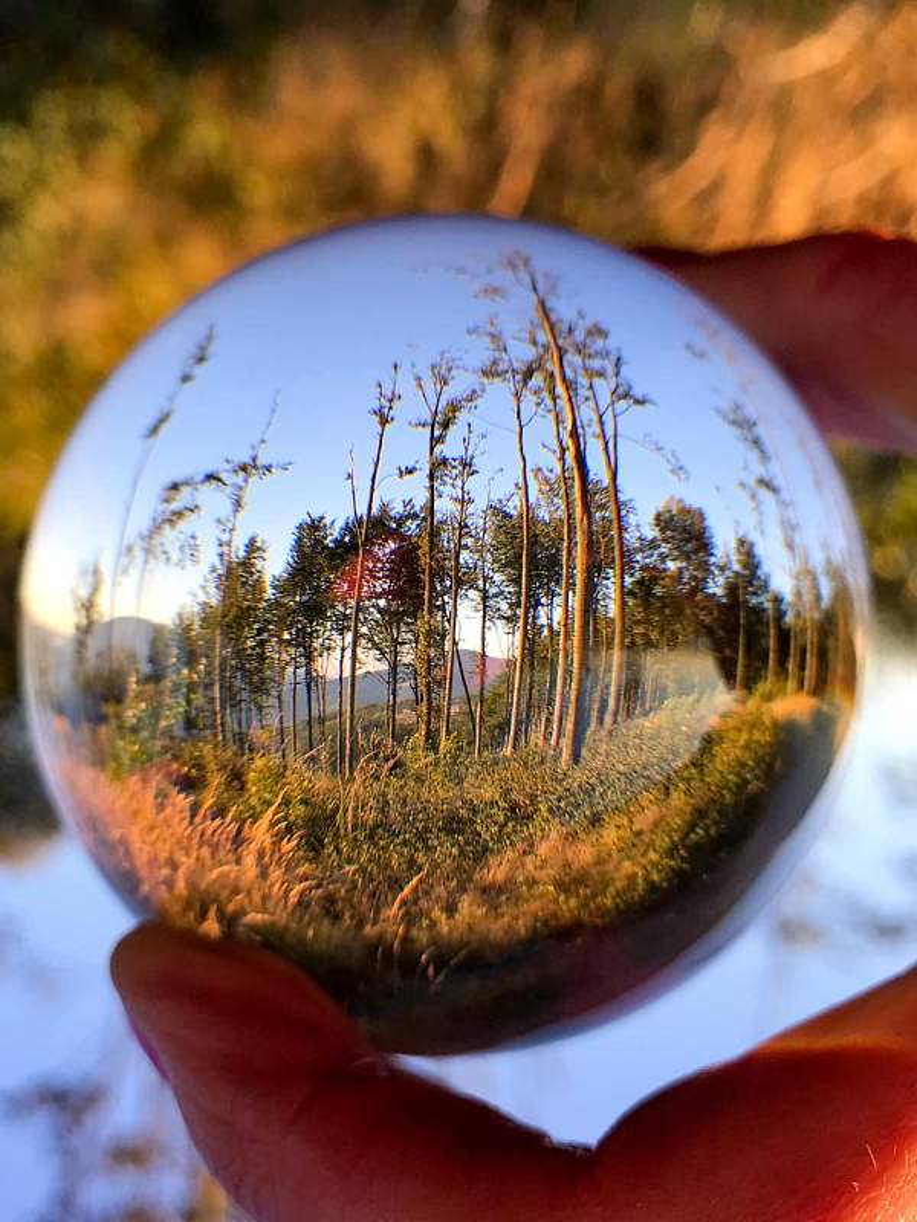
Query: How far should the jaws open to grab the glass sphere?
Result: 6.2 centimeters.
